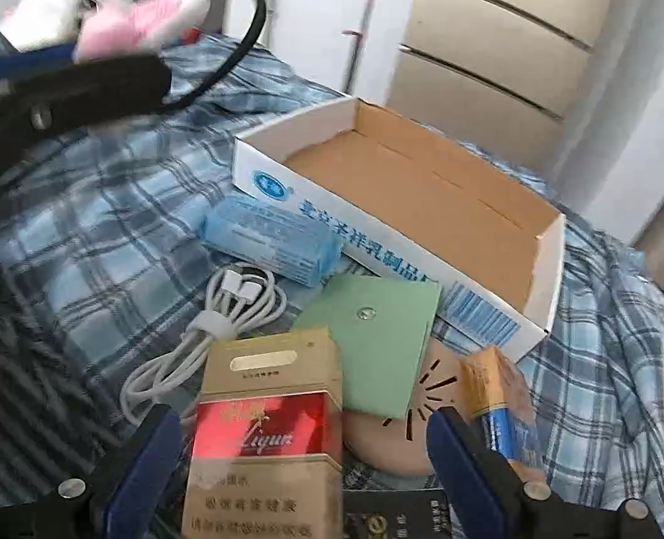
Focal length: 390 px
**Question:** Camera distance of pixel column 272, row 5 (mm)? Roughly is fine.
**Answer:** I'd say 1475 mm.

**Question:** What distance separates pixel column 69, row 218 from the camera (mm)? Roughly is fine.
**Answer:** That's 214 mm.

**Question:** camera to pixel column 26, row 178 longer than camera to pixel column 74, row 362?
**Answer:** yep

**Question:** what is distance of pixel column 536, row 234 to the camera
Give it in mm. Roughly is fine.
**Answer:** Close to 346 mm.

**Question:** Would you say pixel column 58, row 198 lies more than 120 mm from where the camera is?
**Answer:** yep

